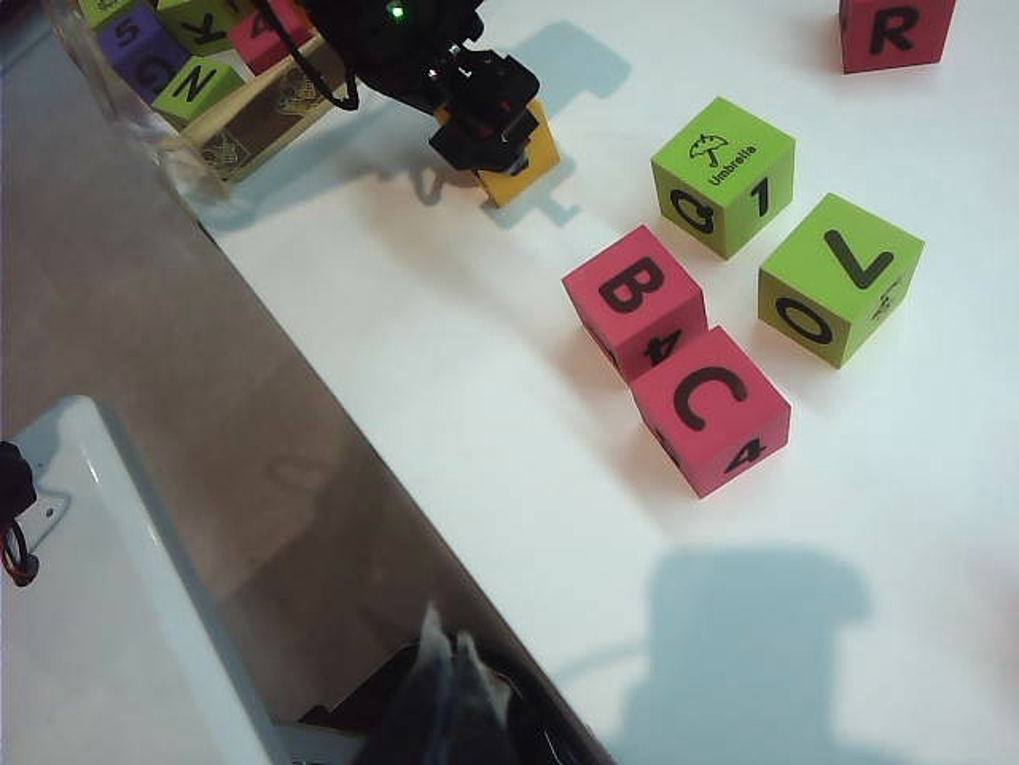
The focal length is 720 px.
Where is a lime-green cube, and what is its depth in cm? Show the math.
Pixel: (723, 174)
Edges: (683, 131), (771, 219)
Size in pixels = √((771 − 683)² + (219 − 131)²) = 124 px
True size ≈ 6.8 cm
Depth = focal length × true size / size in pixels = 720 × 6.8 / 124 = 39.5 cm
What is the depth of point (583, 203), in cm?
44.7
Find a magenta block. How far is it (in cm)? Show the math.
Pixel: (712, 410)
Edges: (675, 356), (754, 464)
Size in pixels = √((754 − 675)² + (464 − 356)²) = 134 px
True size ≈ 6.5 cm
Depth = focal length × true size / size in pixels = 720 × 6.5 / 134 = 34.9 cm
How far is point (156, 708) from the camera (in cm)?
39.8
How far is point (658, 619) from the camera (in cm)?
33.9
